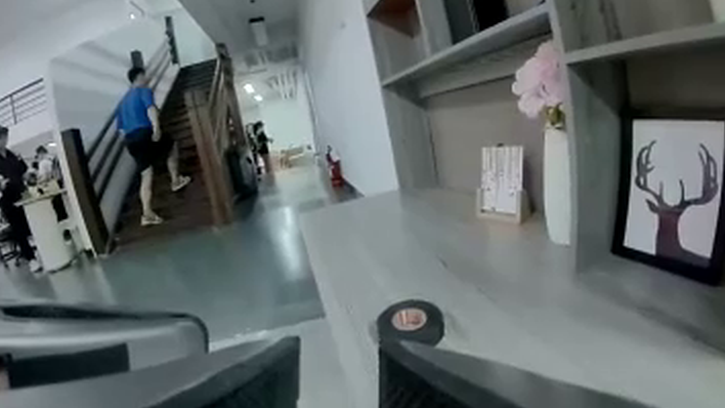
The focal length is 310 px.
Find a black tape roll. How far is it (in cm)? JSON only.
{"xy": [410, 320], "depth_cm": 32.0}
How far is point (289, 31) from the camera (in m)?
4.040
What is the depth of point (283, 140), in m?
4.419
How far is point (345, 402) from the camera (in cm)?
98.9
